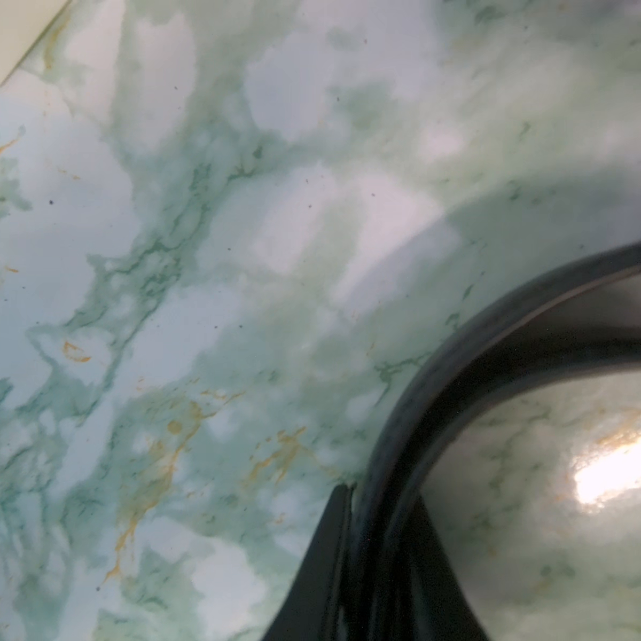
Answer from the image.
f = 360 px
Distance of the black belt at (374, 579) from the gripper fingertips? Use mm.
21 millimeters

